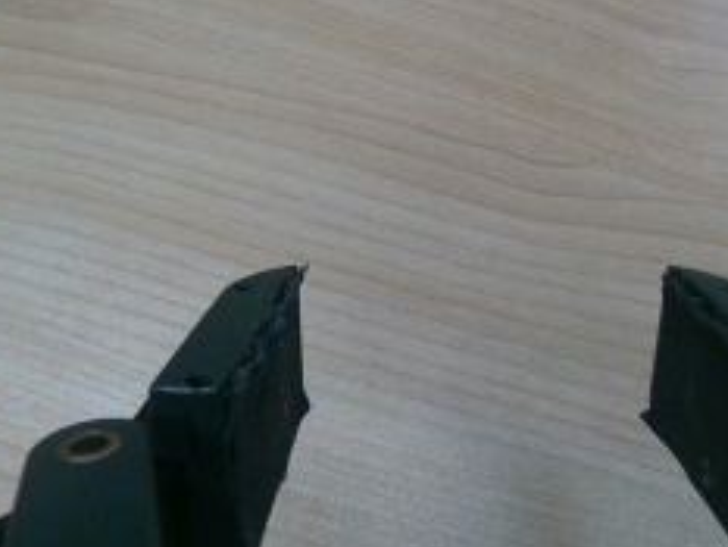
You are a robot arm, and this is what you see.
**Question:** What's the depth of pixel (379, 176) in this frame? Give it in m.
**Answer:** 0.173 m

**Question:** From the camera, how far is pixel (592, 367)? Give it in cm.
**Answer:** 14.3 cm

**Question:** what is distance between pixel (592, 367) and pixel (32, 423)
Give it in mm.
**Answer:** 115 mm

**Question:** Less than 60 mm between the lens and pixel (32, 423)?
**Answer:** nope

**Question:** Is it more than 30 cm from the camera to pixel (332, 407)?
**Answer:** nope

